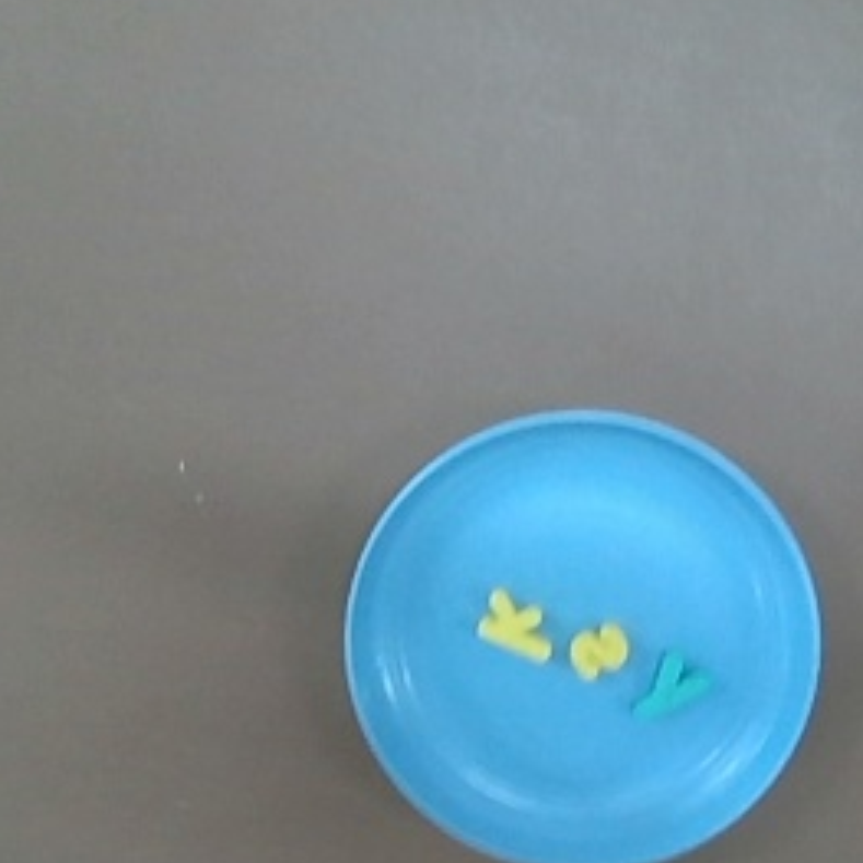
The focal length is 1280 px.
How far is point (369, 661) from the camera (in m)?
0.55
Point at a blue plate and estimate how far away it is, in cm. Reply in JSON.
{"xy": [589, 723], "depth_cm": 55.7}
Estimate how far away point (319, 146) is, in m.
0.53
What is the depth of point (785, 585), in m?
0.53
